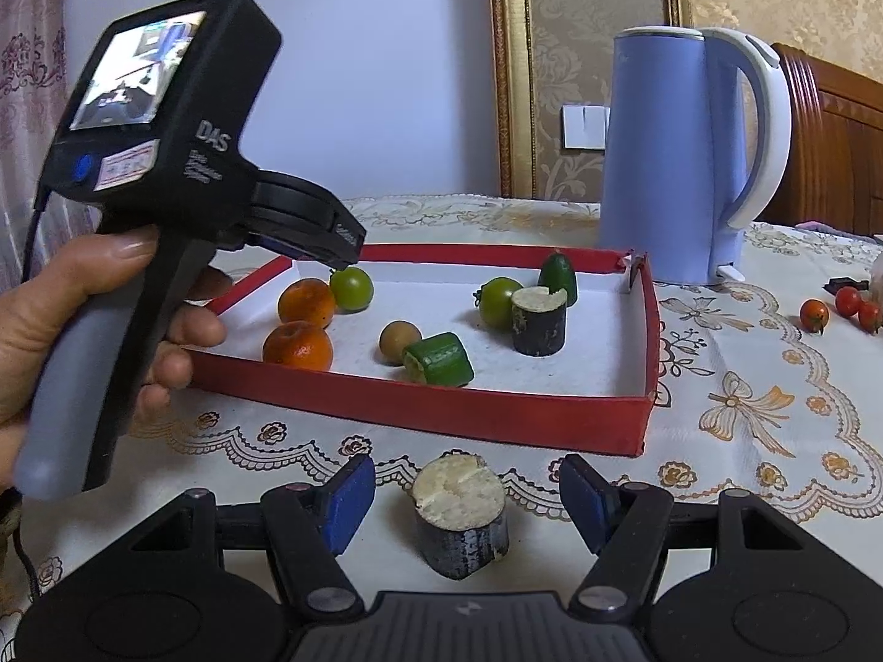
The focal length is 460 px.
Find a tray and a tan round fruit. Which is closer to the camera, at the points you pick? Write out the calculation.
Tray: at (612, 316), depth ≈ 32.2 cm
Tan round fruit: at (392, 346), depth ≈ 28.1 cm
Depths: 28.1 < 32.2
Closer: tan round fruit
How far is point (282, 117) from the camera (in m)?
0.91
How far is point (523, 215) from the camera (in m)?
0.58
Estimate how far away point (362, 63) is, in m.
0.85
